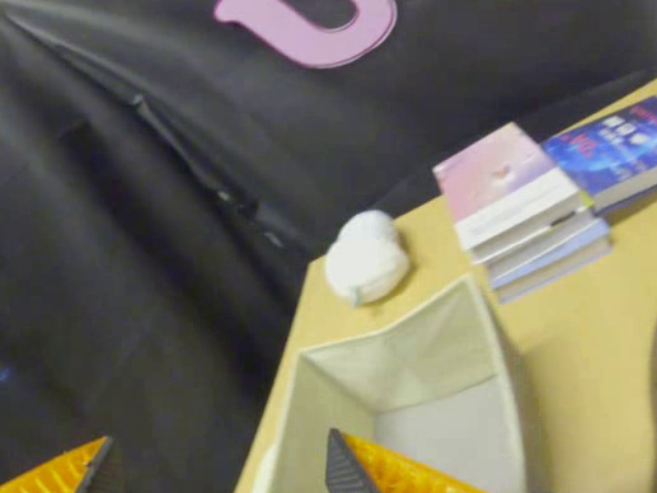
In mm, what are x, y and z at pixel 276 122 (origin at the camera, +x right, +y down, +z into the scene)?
(-100, -306, 857)

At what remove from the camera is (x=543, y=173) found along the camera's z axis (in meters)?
0.486

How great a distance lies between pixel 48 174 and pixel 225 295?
0.448m

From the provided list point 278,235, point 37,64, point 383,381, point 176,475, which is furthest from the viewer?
point 278,235

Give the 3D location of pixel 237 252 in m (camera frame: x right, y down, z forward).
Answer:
(-0.202, 0.014, 0.910)

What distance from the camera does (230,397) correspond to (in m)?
0.701

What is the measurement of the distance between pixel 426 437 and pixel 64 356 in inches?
20.03

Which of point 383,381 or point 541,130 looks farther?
point 541,130

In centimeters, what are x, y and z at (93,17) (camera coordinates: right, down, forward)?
(-47.7, -62.3, 70.0)

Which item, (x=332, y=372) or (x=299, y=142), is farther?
(x=299, y=142)

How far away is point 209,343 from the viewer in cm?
72.2

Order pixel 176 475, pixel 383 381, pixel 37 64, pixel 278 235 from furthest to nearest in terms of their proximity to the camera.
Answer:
pixel 278 235, pixel 37 64, pixel 176 475, pixel 383 381

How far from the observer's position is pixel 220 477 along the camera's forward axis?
58.9 centimetres

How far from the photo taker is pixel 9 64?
0.616 metres

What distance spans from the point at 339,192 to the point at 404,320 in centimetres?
62.8

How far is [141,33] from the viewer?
0.735 meters

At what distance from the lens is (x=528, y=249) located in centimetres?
46.1

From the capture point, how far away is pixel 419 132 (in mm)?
829

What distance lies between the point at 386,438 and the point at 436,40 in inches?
29.76

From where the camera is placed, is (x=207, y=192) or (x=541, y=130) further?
(x=207, y=192)

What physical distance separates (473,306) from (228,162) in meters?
0.736

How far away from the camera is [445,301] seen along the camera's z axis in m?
0.348

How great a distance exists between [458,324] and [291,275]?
27.61 inches
